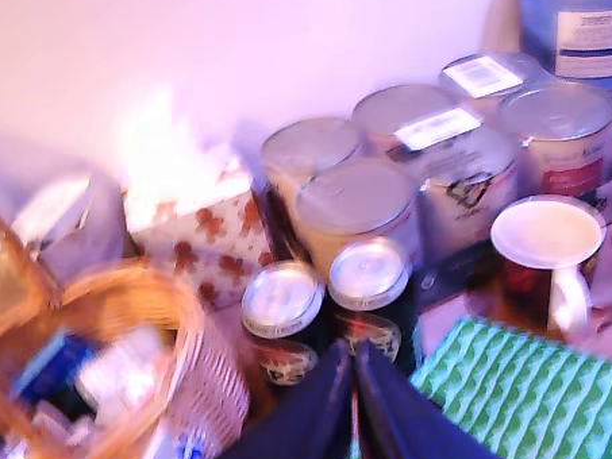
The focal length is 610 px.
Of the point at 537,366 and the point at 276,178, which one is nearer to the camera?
the point at 537,366

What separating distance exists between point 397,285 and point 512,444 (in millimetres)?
127

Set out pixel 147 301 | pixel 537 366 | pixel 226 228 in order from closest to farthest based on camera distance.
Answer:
pixel 537 366 < pixel 147 301 < pixel 226 228

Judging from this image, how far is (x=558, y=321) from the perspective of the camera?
469mm

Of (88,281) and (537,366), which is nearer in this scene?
(537,366)

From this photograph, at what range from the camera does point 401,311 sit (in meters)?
0.433

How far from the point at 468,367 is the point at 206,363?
0.195 m

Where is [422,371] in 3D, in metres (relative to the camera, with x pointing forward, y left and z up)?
(0.469, -0.090, -0.110)

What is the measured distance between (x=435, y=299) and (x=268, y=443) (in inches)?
18.32

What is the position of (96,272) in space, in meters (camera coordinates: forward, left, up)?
(0.525, 0.176, -0.036)

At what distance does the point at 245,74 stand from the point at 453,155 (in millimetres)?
212

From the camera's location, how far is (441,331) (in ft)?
1.709

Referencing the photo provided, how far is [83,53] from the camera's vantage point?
1.700 feet

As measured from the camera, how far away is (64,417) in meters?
0.443

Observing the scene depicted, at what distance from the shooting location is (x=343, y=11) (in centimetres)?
58.6

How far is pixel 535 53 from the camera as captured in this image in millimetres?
643

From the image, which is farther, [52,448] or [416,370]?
[416,370]

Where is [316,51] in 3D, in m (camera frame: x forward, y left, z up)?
(0.597, -0.011, 0.174)

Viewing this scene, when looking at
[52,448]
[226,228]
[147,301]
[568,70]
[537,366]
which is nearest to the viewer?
[52,448]

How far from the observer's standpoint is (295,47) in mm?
586

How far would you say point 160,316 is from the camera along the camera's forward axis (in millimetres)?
483

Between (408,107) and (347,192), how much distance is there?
0.140 m

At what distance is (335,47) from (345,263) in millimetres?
259
